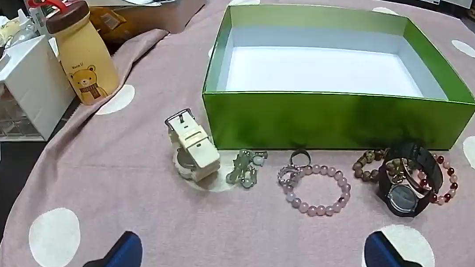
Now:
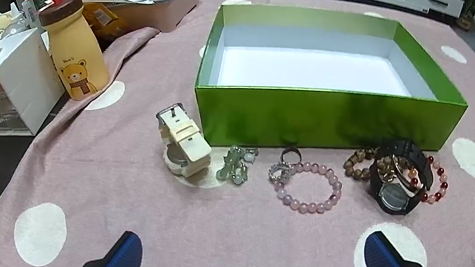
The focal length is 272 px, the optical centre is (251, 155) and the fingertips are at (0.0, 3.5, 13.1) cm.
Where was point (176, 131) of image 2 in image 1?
[185, 138]
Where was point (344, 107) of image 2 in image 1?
[353, 109]
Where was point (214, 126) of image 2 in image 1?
[223, 130]
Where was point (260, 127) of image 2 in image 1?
[269, 131]
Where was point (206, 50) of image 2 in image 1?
[214, 53]
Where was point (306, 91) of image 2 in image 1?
[314, 94]
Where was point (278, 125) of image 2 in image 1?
[286, 129]
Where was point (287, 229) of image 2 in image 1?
[295, 233]
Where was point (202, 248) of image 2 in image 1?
[212, 252]
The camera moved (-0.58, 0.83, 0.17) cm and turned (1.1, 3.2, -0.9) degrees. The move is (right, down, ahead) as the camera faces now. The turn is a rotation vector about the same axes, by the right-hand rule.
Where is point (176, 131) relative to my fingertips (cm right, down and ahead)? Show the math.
Same point in image 1: (185, 138)
Lens distortion: small
Corrected for the turn = (185, 138) rotated by (-1.1, -3.2, 0.9) degrees = (169, 142)
Disparity in y = 142 − 131 = 11 px
Pixels from centre = 142 − 155 = -13 px
Depth = (focal length × move down − pixels from centre × move ahead) / disparity = (272 × 0.83 − (-13) × 0.17) / 11 = (225.76 − (-2.21)) / 11 = 227.97 / 11 = 20.7 cm
Right of the camera ≈ -5.9 cm
Down from the camera ≈ -1.9 cm
Offset = (right, down, depth) − fingertips = (-5.9, -1.9, 20.7) − (0.0, 3.5, 13.1) = (-5.9, -5.4, 7.6) cm
Between the fingers? no
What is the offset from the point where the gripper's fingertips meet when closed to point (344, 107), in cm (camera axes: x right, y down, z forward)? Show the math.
Same point in image 1: (353, 109)
Lens distortion: small
Corrected for the turn = (353, 109) rotated by (-1.1, -3.2, 0.9) degrees = (336, 117)
Disparity in y = 117 − 107 = 10 px
Pixels from centre = 117 − 155 = -38 px
Depth = (focal length × move down − pixels from centre × move ahead) / disparity = (272 × 0.83 − (-38) × 0.17) / 10 = (225.76 − (-6.46)) / 10 = 232.22 / 10 = 23.2 cm
Right of the camera ≈ 8.4 cm
Down from the camera ≈ -4.4 cm
Offset = (right, down, depth) − fingertips = (8.4, -4.4, 23.2) − (0.0, 3.5, 13.1) = (8.4, -7.9, 10.1) cm
Between the fingers? no
